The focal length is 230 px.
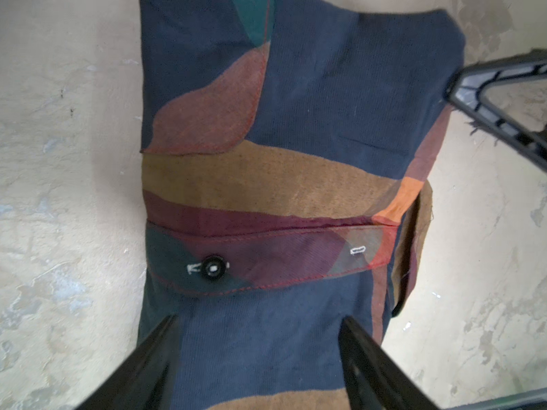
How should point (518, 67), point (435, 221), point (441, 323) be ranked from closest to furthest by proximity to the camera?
point (518, 67), point (435, 221), point (441, 323)

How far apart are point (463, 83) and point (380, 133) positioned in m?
0.043

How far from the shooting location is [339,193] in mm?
140

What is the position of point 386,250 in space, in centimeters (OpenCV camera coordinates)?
(9.7, 3.6, 20.7)

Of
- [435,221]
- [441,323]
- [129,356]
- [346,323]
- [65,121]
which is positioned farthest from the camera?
[441,323]

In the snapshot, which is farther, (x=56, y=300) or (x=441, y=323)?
(x=441, y=323)

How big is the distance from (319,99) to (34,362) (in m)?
0.248

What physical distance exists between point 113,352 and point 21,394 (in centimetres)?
5.9

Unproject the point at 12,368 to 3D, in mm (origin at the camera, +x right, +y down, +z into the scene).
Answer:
(-175, 103, 145)

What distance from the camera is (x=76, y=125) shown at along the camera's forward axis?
139mm

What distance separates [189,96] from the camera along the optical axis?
121 millimetres

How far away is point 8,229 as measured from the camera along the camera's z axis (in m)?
0.133

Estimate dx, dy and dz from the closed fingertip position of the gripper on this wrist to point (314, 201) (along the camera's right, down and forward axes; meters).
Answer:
(0.030, -0.050, 0.040)

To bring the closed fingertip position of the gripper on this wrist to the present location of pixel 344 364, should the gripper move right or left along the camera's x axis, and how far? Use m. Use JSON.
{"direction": "right", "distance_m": 0.036}

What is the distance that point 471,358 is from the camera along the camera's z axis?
1.068ft

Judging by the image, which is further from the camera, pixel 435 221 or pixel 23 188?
pixel 435 221

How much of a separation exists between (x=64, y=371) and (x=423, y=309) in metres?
0.342

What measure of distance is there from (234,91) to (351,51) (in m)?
0.072

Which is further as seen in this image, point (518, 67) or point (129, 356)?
point (518, 67)

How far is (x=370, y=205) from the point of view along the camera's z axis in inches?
6.35

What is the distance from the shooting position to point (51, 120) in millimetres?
134

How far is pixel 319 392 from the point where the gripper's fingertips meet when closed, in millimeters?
121

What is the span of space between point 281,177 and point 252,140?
2.5cm

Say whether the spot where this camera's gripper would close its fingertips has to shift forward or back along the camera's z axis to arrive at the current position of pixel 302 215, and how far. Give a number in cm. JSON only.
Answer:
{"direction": "forward", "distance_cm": 4.2}

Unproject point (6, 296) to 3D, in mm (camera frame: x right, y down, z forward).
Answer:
(-173, 55, 138)

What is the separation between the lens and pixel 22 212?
135 mm

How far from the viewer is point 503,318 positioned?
33.8cm
